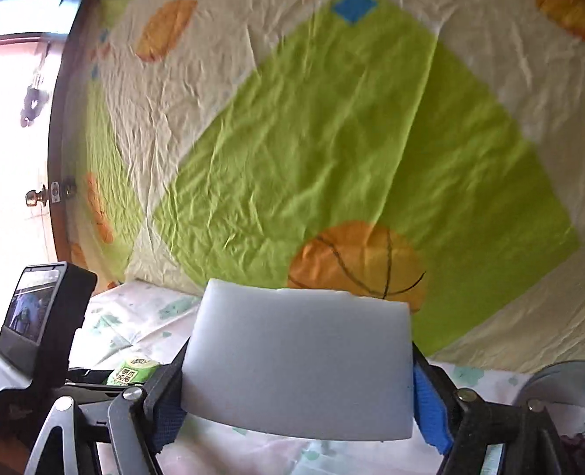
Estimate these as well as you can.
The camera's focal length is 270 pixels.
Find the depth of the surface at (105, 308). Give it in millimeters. 406 millimeters
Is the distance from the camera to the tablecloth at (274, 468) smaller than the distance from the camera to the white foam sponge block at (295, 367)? no
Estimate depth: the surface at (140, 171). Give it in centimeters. 35.1 centimeters
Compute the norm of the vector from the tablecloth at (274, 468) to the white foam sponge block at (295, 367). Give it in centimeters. 15.6 centimeters
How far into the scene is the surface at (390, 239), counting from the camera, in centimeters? 22.5 centimeters
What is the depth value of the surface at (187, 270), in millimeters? 361 millimeters
